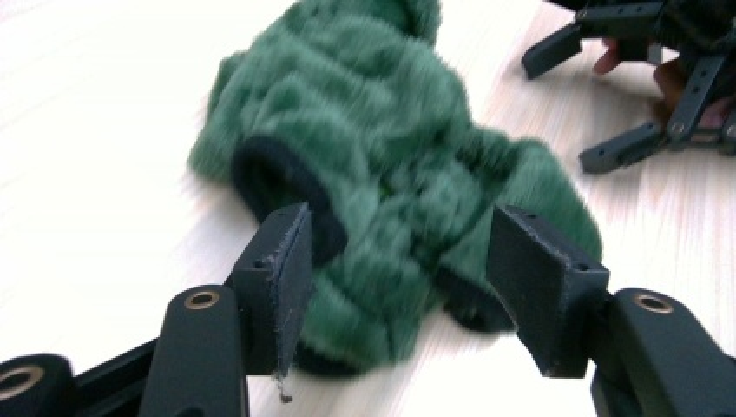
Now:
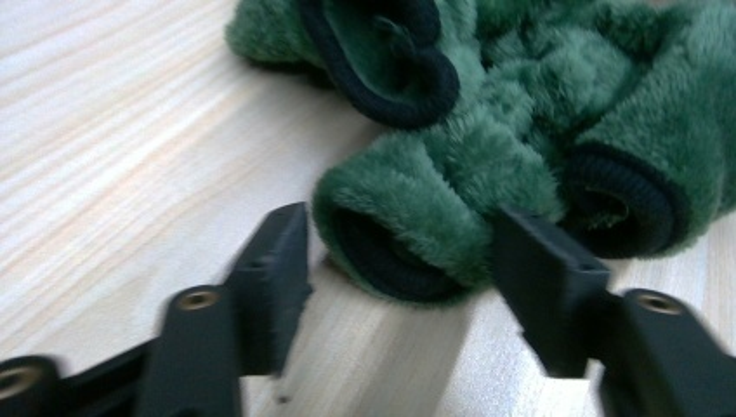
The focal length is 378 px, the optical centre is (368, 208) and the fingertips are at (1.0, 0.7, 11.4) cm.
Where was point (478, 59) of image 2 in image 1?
[374, 194]
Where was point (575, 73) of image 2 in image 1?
[436, 213]
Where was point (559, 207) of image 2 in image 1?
[440, 298]
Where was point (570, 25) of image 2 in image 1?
[441, 163]
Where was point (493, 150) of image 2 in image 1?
[377, 274]
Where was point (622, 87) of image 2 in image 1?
[475, 213]
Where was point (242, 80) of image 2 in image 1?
[204, 191]
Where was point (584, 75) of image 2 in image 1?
[443, 213]
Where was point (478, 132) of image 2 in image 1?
[364, 262]
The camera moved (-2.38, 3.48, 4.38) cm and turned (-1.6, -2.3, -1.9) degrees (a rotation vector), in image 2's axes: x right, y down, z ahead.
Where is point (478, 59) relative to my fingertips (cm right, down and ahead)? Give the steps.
In image 1: (374, 194)
Lens distortion: small
With the camera's turn undone = (374, 194) rotated by (1.6, 2.3, 1.9) degrees = (390, 184)
Shift in y = 184 − 59 = 125 px
Pixels from centre = 184 − 208 = -24 px
Depth = (focal length × move down − pixels from centre × move ahead) ÷ shift = (378 × 3.48 − (-24) × 4.38) ÷ 125 = (1315.44 − (-105.12)) ÷ 125 = 1420.56 ÷ 125 = 11.4 cm
Right of the camera = (x − centre x) × depth ÷ focal length = (478 − 368) × 11.4 ÷ 378 = 3.3 cm
Down from the camera = (y − centre y) × depth ÷ focal length = (59 − 208) × 11.4 ÷ 378 = -4.5 cm
Offset = (right, down, depth) − fingertips = (3.3, -4.5, 11.4) − (1.0, 0.7, 11.4) = (2.3, -5.2, 0.0) cm
Would closing now pinch that exact spot? no
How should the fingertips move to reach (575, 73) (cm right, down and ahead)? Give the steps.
In image 1: (436, 213)
Lens distortion: small
With the camera's turn undone = (436, 213) rotated by (1.6, 2.3, 1.9) degrees = (452, 205)
Shift in y = 205 − 73 = 132 px
Pixels from centre = 205 − 208 = -3 px
Depth = (focal length × move down − pixels from centre × move ahead) ÷ shift = (378 × 3.48 − (-3) × 4.38) ÷ 132 = (1315.44 − (-13.14)) ÷ 132 = 1328.58 ÷ 132 = 10.1 cm
Right of the camera = (x − centre x) × depth ÷ focal length = (575 − 368) × 10.1 ÷ 378 = 5.5 cm
Down from the camera = (y − centre y) × depth ÷ focal length = (73 − 208) × 10.1 ÷ 378 = -3.6 cm
Offset = (right, down, depth) − fingertips = (5.5, -3.6, 10.1) − (1.0, 0.7, 11.4) = (4.5, -4.3, -1.3) cm
Would closing now pinch that exact spot? no
